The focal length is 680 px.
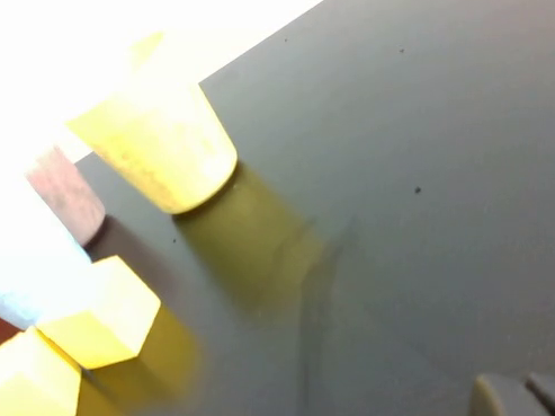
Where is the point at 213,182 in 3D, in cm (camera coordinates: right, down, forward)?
(-3.3, -1.4, 35.2)

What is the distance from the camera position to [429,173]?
0.862ft

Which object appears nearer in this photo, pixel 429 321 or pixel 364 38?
pixel 429 321

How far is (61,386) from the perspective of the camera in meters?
0.281

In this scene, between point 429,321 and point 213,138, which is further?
point 213,138

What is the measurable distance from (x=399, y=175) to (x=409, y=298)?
6.6 cm

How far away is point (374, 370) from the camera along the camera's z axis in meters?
0.208

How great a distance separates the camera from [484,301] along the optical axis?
0.204 metres

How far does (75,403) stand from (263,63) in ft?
0.836

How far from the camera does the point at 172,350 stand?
0.911ft

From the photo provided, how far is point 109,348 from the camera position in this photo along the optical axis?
286mm

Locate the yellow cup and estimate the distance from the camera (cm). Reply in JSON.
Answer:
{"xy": [158, 142], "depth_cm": 32.6}

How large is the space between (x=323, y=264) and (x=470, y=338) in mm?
74

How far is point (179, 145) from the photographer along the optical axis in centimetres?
33.4

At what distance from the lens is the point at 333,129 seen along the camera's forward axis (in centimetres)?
33.1

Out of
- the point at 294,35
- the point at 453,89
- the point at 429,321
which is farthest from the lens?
the point at 294,35

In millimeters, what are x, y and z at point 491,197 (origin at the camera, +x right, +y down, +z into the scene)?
(72, -3, 234)

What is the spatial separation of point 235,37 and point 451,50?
0.798ft
